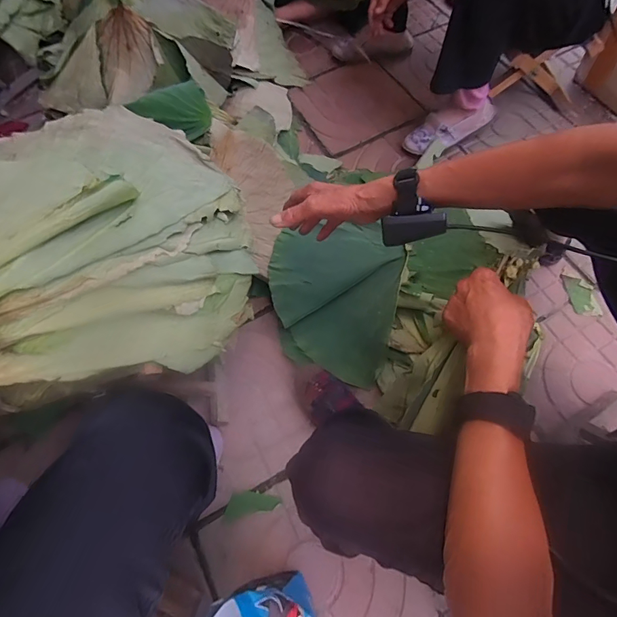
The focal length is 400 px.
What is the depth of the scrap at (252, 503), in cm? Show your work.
Edges: (224, 513), (280, 499)
Actual size ~ 10.4 cm
Apparent size = sqrt((280 - 224)**2 + (513 - 499)**2) = 58 px
Depth = focal length * actual size / apparent size = 400 * 10.4 / 58 = 71.7 cm
